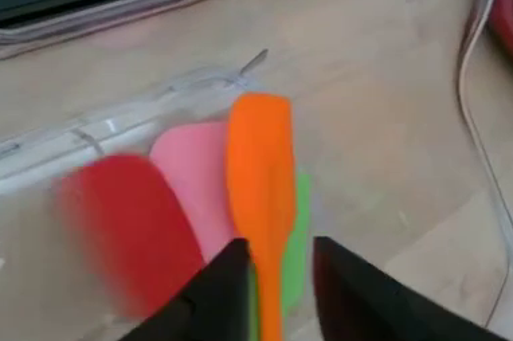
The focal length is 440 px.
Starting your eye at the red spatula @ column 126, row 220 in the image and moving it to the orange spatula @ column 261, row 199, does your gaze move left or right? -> right
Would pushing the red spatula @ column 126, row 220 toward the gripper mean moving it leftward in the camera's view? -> no
